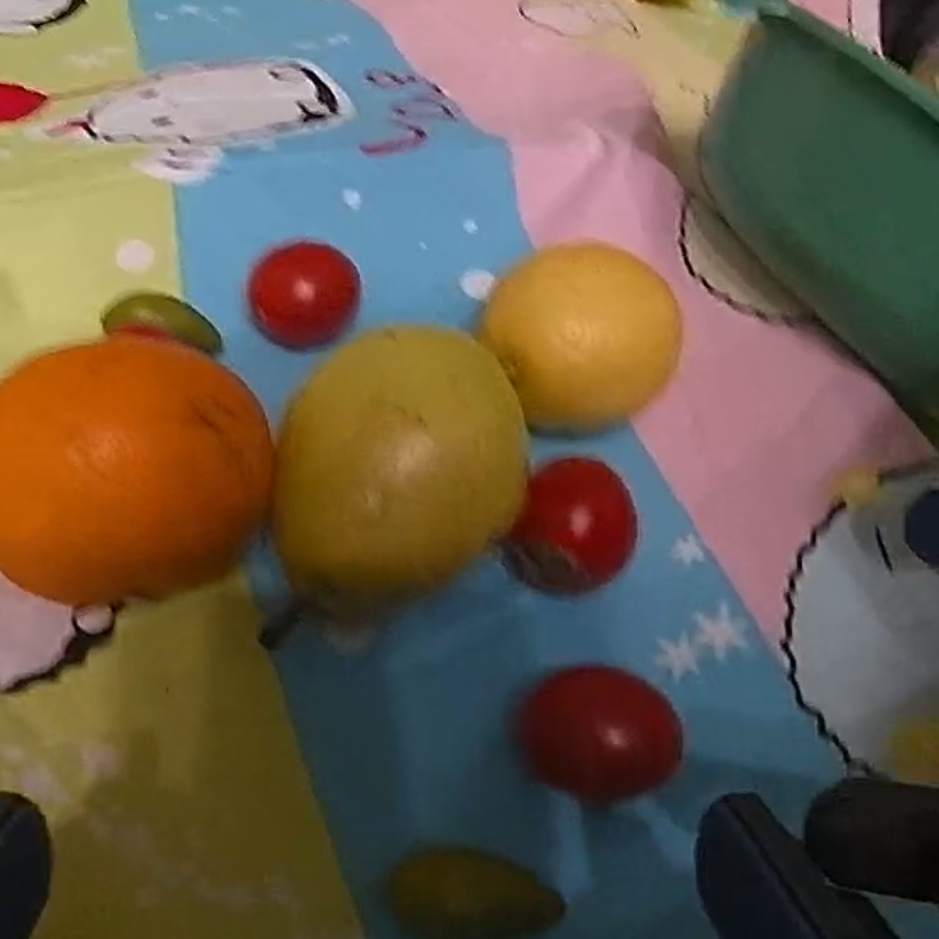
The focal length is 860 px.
From the camera's angle, does the yellow lemon at <582, 335> head right if it's pushed away from the yellow-green pear at <400, 458>?
Answer: yes
From the camera's spot, on which side of the yellow lemon at <582, 335> should I tell someone to look for the yellow-green pear at <400, 458>, right or left?
Answer: left
